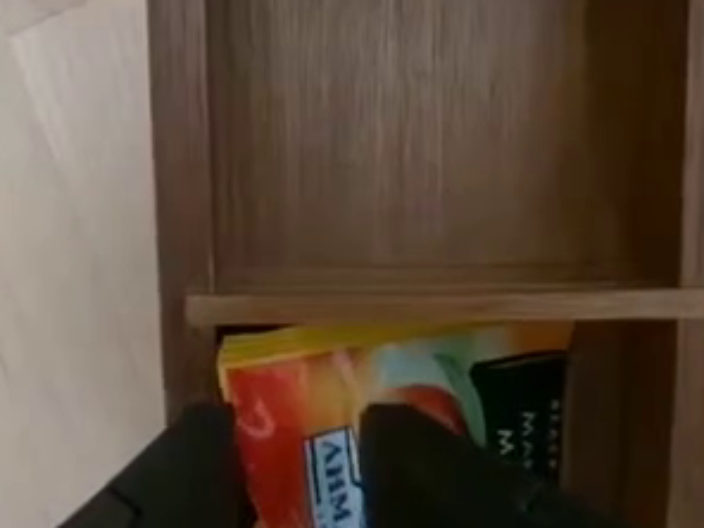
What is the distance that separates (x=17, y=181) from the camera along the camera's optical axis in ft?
0.50

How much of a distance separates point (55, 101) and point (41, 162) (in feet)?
0.04

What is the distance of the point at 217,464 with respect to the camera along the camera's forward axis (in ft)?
0.26

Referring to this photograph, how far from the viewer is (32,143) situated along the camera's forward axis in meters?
0.15

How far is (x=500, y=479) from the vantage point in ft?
0.26

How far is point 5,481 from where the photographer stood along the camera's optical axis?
0.16 metres

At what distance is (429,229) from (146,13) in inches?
2.80

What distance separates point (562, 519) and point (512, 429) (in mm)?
62

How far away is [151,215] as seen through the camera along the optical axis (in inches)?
6.10

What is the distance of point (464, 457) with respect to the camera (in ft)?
0.28

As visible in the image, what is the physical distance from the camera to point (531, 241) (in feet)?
0.51

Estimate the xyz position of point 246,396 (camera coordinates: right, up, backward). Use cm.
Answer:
(-1.6, -2.0, -11.4)

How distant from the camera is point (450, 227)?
0.508 ft

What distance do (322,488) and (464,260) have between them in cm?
5.9

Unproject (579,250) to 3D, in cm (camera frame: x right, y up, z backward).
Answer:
(4.2, 0.2, -15.6)

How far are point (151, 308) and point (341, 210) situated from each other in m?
0.04

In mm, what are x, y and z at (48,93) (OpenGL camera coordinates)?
(-63, 35, -151)
